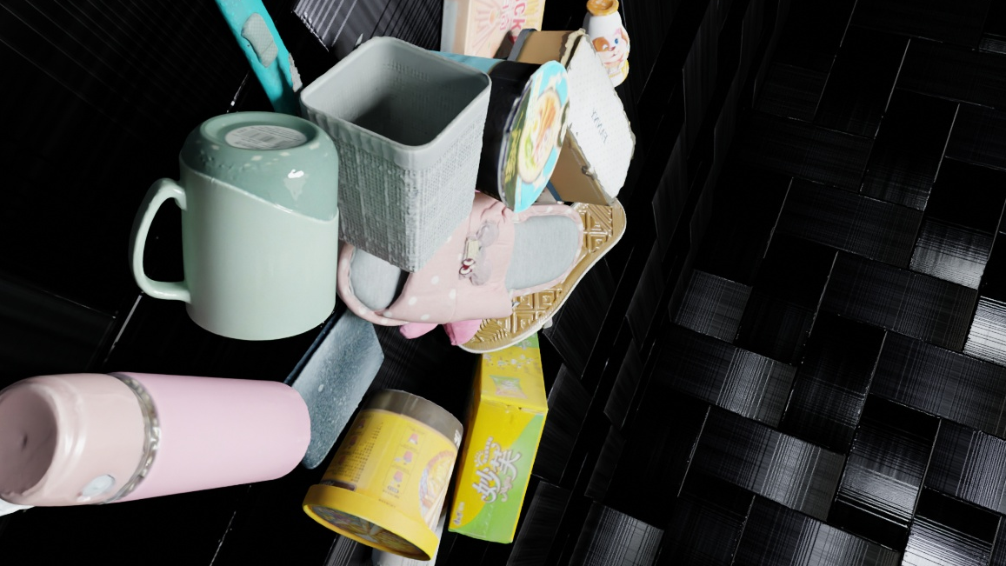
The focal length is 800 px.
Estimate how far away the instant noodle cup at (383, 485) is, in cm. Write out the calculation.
Edges: (421, 397), (363, 544)
Real size ≈ 13.7 cm
Size in pixels = sqrt((421 - 363)^2 + (544 - 397)^2) = 158 px
Depth = focal length * real size / size in pixels = 800 * 13.7 / 158 = 69.4 cm
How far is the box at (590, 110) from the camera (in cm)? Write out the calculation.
Edges: (547, 31), (608, 205)
Real size ≈ 16.5 cm
Size in pixels = sqrt((608 - 547)^2 + (205 - 31)^2) = 184 px
Depth = focal length * real size / size in pixels = 800 * 16.5 / 184 = 71.7 cm
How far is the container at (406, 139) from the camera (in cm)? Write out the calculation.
Edges: (397, 38), (398, 268)
Real size ≈ 14.8 cm
Size in pixels = sqrt((398 - 397)^2 + (268 - 38)^2) = 230 px
Depth = focal length * real size / size in pixels = 800 * 14.8 / 230 = 51.5 cm
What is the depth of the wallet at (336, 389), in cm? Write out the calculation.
Edges: (378, 338), (302, 461)
Real size ≈ 11.6 cm
Size in pixels = sqrt((378 - 302)^2 + (461 - 338)^2) = 145 px
Depth = focal length * real size / size in pixels = 800 * 11.6 / 145 = 64.0 cm
